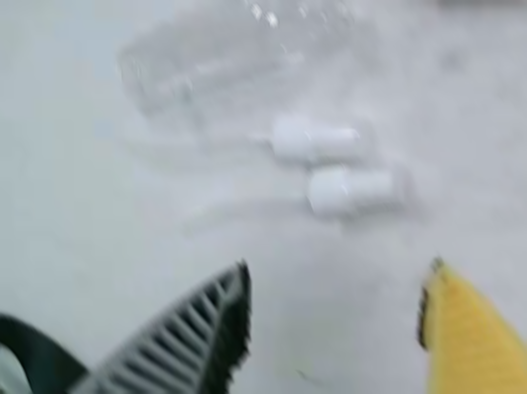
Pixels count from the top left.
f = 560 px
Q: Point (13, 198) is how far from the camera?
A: 397 mm.
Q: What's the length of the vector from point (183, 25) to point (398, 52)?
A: 115 mm.
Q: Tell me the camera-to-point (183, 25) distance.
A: 291 mm.
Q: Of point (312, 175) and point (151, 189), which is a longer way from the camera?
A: Point (151, 189).
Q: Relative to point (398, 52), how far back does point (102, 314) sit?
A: 147 mm.
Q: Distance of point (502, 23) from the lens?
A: 212 mm.
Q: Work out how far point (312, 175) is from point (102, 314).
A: 198 mm.
